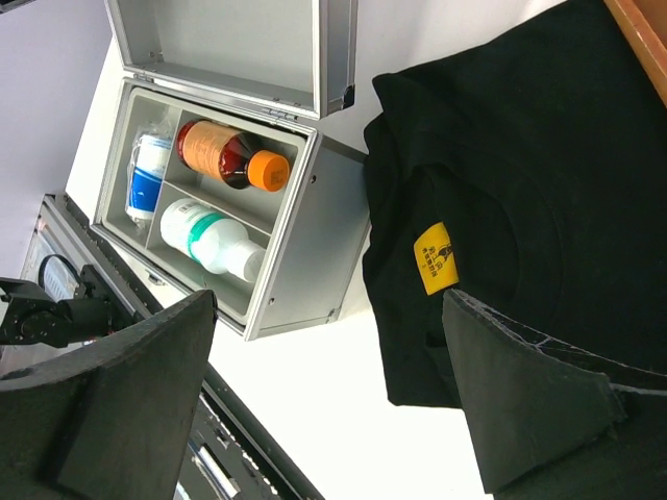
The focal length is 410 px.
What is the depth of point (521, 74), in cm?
28.0
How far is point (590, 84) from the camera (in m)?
0.258
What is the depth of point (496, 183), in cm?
28.4
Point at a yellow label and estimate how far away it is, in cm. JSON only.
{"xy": [436, 257], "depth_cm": 29.2}
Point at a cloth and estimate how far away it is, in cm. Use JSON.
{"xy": [500, 188], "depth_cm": 28.2}
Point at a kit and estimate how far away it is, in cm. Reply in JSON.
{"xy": [302, 250], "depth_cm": 29.9}
